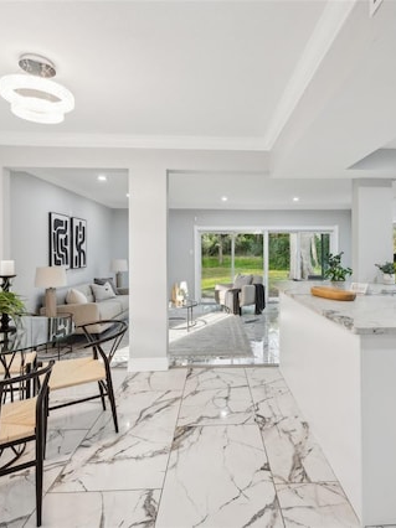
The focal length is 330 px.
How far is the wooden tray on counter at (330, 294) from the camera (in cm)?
230.1
